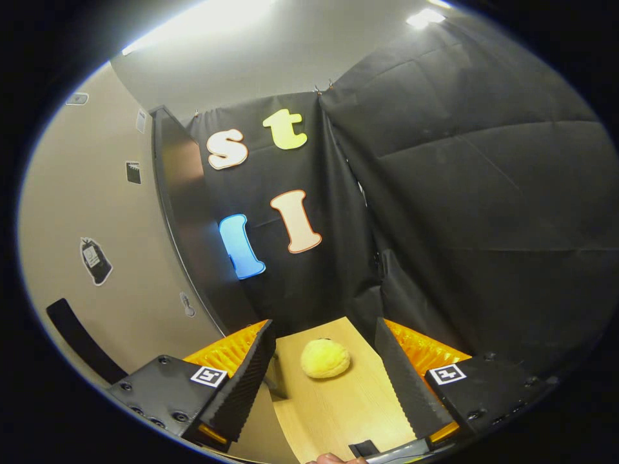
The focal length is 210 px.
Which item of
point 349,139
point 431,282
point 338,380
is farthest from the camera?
point 349,139

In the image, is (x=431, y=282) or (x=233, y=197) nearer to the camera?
(x=431, y=282)

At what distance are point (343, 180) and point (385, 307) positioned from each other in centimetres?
68.7

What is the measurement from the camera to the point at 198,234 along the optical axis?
410mm

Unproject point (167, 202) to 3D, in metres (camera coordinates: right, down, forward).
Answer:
(-0.245, -0.060, 0.289)

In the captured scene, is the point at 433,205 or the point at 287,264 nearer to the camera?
the point at 433,205

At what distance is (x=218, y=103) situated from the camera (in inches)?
31.65

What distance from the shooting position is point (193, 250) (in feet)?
1.147

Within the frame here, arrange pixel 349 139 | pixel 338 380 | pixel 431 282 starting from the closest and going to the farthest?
pixel 338 380
pixel 431 282
pixel 349 139

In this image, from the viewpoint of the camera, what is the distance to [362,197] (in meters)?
0.857

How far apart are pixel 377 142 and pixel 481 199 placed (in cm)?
42.2

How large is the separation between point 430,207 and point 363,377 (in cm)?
63.9

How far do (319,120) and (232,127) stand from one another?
436mm

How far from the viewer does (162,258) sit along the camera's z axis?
0.267m

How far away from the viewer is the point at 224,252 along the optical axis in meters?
0.583

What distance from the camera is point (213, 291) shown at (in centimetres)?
37.6

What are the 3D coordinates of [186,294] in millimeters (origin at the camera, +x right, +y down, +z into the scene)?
(-212, 119, 290)

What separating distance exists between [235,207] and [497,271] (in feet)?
3.157

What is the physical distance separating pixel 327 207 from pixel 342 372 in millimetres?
775

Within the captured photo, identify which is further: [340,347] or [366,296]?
[366,296]

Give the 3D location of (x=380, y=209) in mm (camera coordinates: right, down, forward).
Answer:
(276, -103, 766)

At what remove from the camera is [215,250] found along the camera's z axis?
0.494 meters

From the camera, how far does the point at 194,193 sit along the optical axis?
444 millimetres
